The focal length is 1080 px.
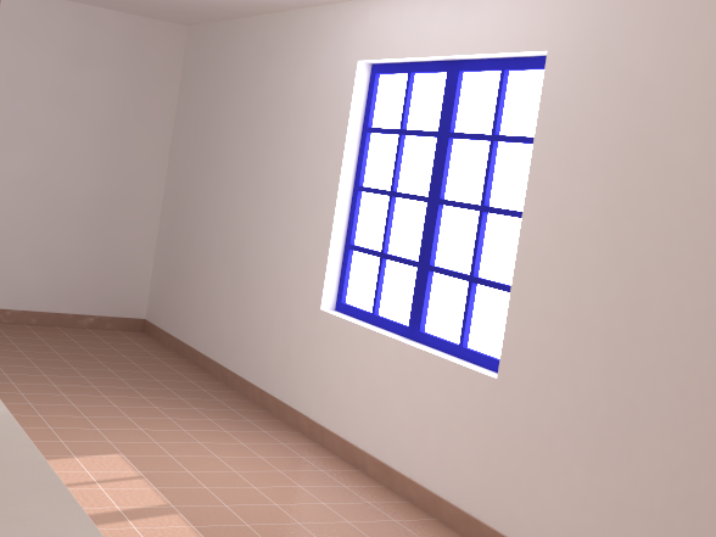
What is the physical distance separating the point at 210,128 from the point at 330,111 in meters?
1.93

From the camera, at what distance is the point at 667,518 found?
3.79 m

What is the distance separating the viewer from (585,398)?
13.8 ft

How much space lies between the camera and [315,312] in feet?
20.4

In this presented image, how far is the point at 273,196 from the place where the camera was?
690cm

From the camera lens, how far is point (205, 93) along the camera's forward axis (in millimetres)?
8155

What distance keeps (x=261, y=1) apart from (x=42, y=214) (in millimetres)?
2708

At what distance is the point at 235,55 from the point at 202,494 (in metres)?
3.83

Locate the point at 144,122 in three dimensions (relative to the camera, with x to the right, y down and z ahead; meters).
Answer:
(-1.71, -1.17, 8.59)

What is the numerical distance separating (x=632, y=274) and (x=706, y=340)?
436 millimetres

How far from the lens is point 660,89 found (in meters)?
3.98

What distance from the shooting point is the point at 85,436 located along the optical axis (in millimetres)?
5475

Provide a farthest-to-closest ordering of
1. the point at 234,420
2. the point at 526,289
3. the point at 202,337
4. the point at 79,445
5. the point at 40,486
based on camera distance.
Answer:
the point at 202,337, the point at 234,420, the point at 79,445, the point at 526,289, the point at 40,486

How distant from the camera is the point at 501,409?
4.66 meters

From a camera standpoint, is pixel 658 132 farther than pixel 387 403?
No

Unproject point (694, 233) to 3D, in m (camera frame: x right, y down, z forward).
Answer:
(1.18, -0.12, 3.78)

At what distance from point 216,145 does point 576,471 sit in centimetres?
443

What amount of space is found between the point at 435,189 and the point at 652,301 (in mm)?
1723

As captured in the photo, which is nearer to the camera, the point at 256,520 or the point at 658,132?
the point at 658,132

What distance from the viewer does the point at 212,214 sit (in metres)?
7.78

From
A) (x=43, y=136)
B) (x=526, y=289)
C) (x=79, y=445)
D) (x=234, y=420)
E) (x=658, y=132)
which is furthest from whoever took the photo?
(x=43, y=136)

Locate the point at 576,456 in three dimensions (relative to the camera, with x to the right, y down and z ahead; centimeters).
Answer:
(85, 72, 422)

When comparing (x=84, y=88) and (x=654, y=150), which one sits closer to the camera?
(x=654, y=150)
